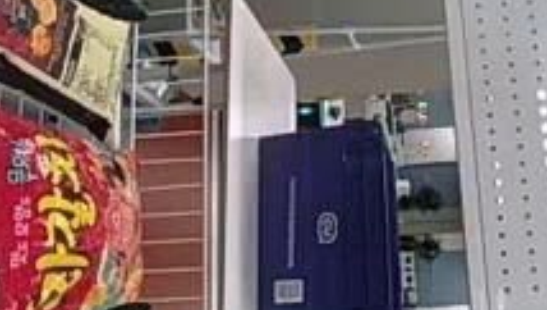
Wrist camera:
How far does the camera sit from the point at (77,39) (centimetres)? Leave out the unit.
47.1

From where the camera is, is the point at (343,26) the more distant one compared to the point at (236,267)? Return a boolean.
True

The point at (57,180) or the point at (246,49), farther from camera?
point at (246,49)

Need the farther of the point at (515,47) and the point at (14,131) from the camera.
point at (515,47)

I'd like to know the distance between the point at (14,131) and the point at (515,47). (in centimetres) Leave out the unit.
42.1

